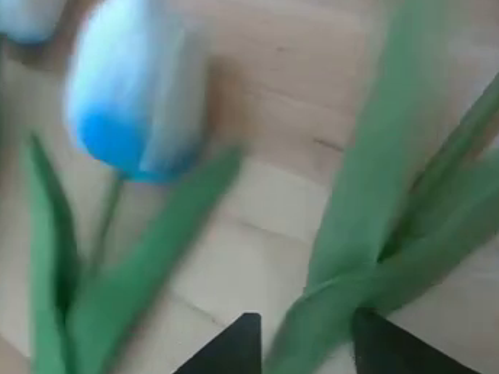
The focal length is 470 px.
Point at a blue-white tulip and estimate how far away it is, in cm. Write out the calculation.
Position in the image: (132, 93)
Edge pixels: (67, 78), (206, 87)
Size in pixels = √((206 - 67)² + (87 - 78)²) = 139 px
Physical size ≈ 3.3 cm
Distance from the camera = focal length × physical size / size in pixels = 470 × 3.3 / 139 = 11.2 cm
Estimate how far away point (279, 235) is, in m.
0.119
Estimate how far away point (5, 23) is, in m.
0.145
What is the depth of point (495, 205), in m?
0.097
